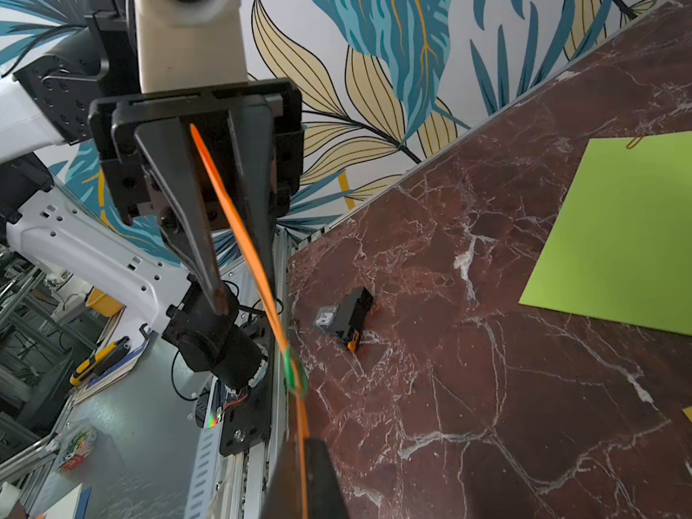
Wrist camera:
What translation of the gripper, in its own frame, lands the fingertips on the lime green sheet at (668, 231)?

30.5 cm to the right / 6.3 cm down / 24.0 cm forward

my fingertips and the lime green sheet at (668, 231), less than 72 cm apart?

yes

